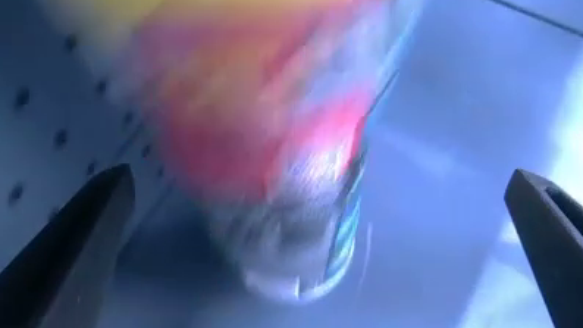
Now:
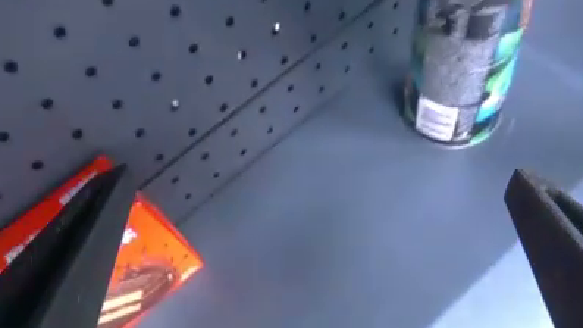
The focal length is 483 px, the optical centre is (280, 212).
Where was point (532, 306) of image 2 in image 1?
out of view
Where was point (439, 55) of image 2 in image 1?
[254, 251]
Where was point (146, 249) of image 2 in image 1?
out of view
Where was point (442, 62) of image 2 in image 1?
[261, 257]
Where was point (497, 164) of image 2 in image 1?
[364, 306]
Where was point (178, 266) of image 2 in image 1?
out of view
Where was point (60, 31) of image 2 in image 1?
out of view
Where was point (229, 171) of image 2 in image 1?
out of view
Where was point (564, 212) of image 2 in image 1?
on the gripper
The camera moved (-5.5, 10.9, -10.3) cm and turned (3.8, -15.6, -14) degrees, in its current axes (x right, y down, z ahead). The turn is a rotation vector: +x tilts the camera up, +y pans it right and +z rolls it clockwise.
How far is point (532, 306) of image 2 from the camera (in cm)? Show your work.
In image 1: out of view, so can't triangulate
Depth by eye: about 27.3 cm
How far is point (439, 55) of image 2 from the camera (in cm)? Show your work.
In image 1: (254, 251)
Lens distortion: small
Corrected for the turn = (254, 251) rotated by (-3.8, 15.6, 14) degrees = (373, 293)
Parallax in y = 293 - 55 = 238 px
Pixels from centre = 293 - 212 = 81 px
Depth = (focal length * move down - pixels from centre * move ahead) / parallax = (483 * 10.9 - 81 * (-10.3)) / 238 = (5264.7 - (-834.3)) / 238 = 6099 / 238 = 25.6 cm
